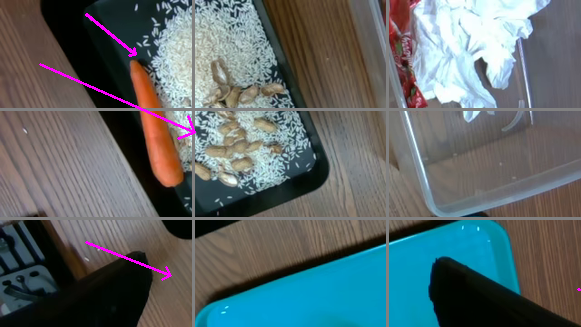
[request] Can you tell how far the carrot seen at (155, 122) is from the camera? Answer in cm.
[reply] 30.2
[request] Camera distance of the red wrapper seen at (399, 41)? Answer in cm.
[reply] 27.1
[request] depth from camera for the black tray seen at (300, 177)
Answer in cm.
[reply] 34.1
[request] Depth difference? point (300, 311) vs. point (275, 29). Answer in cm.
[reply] 8.6
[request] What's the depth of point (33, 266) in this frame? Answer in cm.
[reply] 33.5
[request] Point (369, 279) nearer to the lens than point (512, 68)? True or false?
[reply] false
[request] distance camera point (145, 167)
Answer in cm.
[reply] 32.4
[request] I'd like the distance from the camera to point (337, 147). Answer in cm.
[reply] 33.8
